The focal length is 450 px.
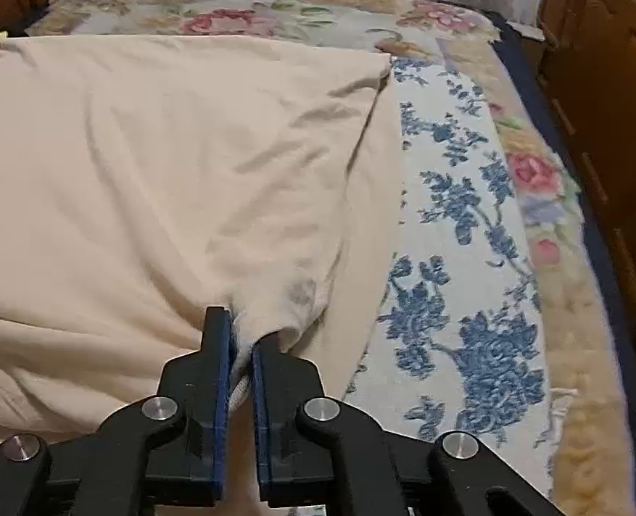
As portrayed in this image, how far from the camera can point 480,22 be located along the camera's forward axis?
129.2 centimetres

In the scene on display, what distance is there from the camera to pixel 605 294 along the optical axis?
22.66 inches

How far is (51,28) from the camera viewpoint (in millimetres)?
1051

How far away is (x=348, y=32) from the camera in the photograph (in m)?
1.135

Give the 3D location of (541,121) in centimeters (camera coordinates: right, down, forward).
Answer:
(52.7, -29.6, 94.5)

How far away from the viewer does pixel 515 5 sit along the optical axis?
181.9 centimetres

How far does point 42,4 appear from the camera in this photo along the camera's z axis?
3.811 ft

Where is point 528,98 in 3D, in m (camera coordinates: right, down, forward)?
(0.534, -0.372, 1.011)

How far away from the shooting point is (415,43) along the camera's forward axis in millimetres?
1131

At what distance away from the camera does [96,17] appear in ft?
3.696

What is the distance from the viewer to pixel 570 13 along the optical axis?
152.7 cm
